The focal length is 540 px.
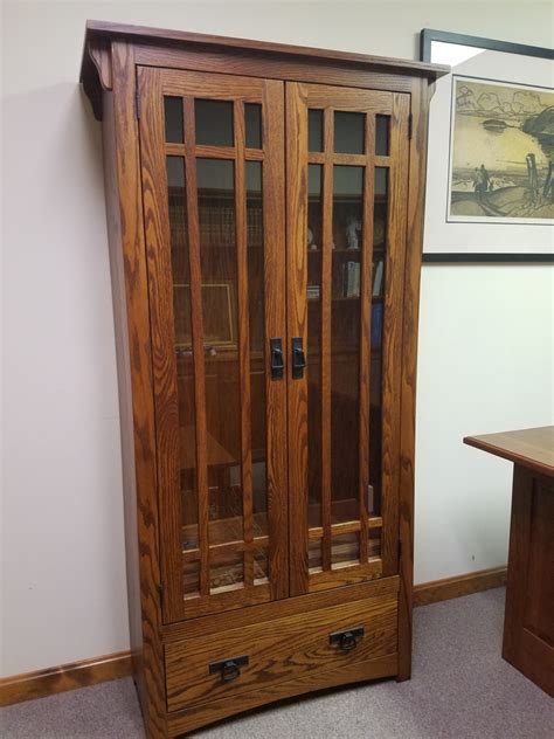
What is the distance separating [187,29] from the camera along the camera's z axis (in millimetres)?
1660

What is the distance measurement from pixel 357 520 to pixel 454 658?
2.40 ft

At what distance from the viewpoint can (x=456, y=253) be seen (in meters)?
2.09

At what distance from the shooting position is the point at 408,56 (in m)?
1.91

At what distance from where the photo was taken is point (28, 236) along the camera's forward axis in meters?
1.62

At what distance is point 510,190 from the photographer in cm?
212

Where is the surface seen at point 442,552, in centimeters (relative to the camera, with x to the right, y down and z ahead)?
(71, 78, 231)

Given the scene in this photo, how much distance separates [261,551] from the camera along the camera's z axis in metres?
1.67

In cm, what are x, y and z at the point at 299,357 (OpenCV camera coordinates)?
(7, -4, 155)

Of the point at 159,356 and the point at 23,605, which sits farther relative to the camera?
the point at 23,605

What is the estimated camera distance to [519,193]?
7.04 ft

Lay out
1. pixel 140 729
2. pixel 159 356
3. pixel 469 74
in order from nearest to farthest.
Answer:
pixel 159 356 → pixel 140 729 → pixel 469 74

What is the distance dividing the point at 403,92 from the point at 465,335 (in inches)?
39.4

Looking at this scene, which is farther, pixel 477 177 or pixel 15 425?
pixel 477 177

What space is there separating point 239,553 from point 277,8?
172 centimetres

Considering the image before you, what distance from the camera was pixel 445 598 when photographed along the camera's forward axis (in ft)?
7.63

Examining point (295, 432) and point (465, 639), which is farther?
point (465, 639)

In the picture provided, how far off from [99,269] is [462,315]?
1.38 meters

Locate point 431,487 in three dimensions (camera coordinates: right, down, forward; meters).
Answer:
(0.64, 0.49, 2.25)

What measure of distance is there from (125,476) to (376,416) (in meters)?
0.82

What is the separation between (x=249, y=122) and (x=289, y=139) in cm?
11

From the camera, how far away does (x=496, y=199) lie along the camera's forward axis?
2113 millimetres

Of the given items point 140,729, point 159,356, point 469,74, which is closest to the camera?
point 159,356
